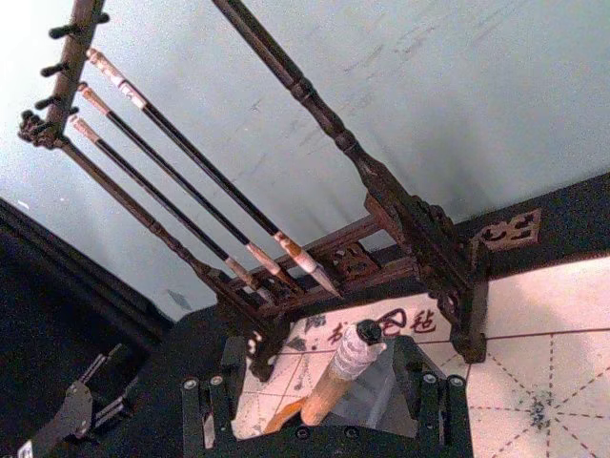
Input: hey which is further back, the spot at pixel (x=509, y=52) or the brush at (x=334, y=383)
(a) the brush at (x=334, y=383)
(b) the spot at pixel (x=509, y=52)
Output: (b)
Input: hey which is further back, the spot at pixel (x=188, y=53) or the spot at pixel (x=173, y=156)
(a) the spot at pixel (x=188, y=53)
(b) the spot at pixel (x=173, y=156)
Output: (b)
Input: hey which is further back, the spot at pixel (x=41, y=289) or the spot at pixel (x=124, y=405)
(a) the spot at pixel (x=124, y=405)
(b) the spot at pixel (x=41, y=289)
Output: (b)
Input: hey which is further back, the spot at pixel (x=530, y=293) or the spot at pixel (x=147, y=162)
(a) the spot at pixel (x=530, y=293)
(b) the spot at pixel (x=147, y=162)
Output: (b)
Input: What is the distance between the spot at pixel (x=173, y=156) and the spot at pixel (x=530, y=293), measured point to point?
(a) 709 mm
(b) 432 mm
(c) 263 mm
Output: (b)
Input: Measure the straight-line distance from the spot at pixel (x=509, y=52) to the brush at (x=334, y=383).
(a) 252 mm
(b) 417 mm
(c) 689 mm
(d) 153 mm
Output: (a)
